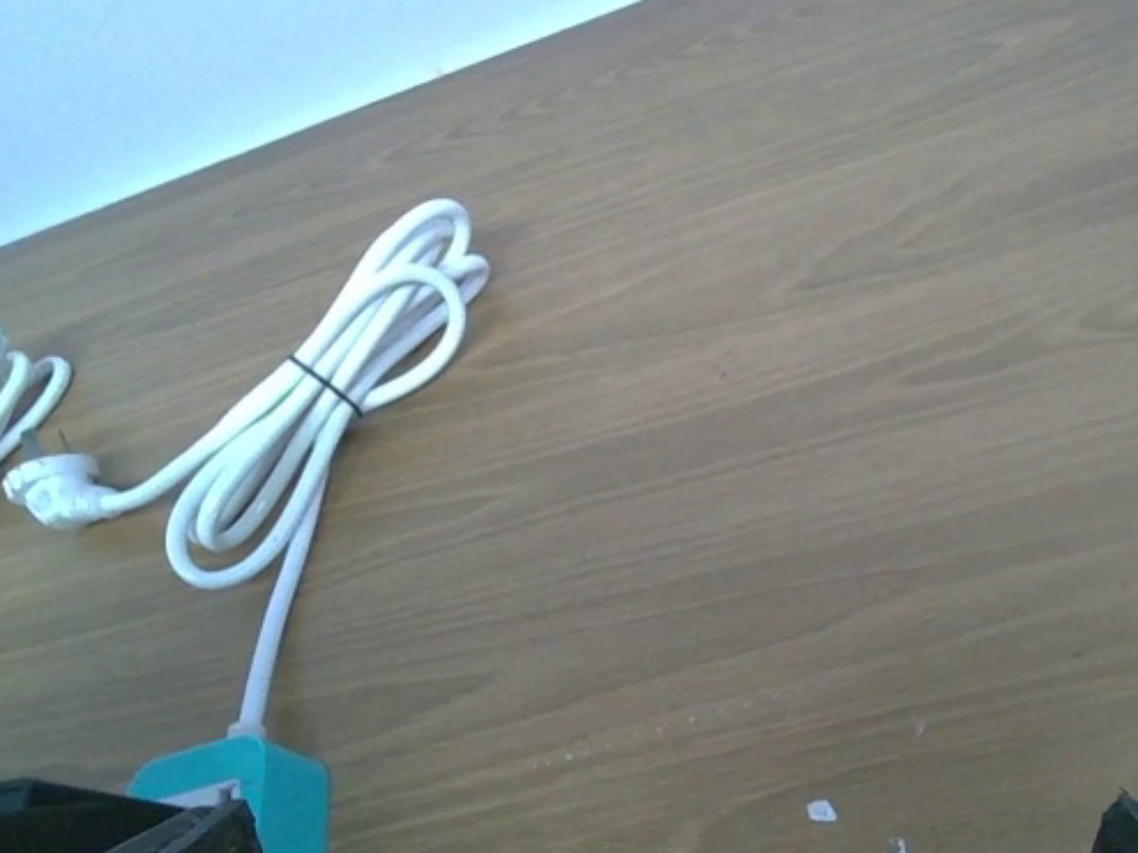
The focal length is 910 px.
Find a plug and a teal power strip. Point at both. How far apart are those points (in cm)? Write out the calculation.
Plug: at (58, 487), depth ≈ 36.8 cm
Teal power strip: at (284, 784), depth ≈ 26.5 cm
Gap across the image ≈ 16.8 cm
Depth gap = 36.8 - 26.5 = 10.3 cm
Straight-line distance = √(gap across the image² + depth gap²) = √(16.8² + 10.3²) = 19.7 cm
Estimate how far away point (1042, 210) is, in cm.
31.9
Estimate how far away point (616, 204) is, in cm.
39.1
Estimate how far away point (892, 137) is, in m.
0.362
